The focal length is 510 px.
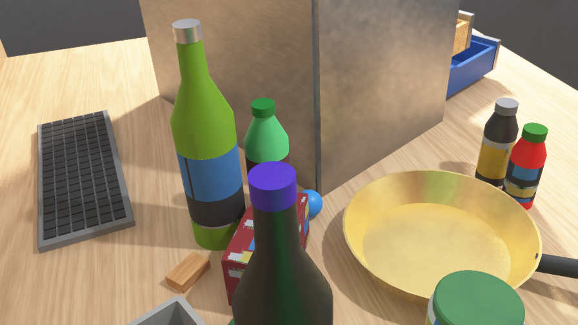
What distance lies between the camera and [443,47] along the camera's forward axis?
32.49 inches

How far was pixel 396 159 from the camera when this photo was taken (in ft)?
2.75

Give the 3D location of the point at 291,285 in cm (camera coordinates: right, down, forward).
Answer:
(0.2, 8.3, 34.2)

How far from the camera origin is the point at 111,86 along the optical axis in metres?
1.11

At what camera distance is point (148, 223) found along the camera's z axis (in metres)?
0.74

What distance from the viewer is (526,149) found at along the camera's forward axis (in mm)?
672

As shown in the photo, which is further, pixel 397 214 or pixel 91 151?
pixel 91 151

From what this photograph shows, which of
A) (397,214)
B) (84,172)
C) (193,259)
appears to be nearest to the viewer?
(193,259)

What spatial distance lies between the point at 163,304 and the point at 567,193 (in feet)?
1.94

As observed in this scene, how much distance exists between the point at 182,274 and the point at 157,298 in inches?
1.60

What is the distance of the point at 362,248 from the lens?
0.67 m

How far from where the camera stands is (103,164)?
842 mm

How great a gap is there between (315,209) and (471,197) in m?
0.22

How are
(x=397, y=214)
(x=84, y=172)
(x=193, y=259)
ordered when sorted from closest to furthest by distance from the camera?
(x=193, y=259) < (x=397, y=214) < (x=84, y=172)

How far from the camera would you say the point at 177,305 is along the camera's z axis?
53.4 centimetres

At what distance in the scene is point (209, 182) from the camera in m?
0.62

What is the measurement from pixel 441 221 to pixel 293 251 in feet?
1.39

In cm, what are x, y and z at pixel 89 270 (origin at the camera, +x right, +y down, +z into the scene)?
(-26.2, 14.2, 66.7)

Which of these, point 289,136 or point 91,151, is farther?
point 91,151

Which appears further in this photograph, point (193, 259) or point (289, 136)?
point (289, 136)

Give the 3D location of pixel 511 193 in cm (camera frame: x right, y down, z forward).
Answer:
(31.1, 4.3, 71.1)

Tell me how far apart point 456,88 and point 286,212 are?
75.2cm

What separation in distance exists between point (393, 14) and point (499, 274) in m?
0.37
